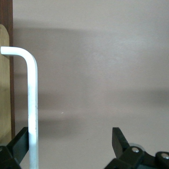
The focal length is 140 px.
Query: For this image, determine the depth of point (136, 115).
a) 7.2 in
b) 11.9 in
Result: b) 11.9 in
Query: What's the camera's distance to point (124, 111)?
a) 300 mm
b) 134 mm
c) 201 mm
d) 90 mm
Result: a) 300 mm
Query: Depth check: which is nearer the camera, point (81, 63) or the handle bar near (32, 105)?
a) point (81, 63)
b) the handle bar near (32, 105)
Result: b) the handle bar near (32, 105)
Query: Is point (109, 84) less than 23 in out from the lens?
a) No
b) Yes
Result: b) Yes
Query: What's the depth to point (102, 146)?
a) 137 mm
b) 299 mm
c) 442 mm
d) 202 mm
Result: b) 299 mm
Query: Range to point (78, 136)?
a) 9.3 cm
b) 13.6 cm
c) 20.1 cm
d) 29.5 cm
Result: d) 29.5 cm
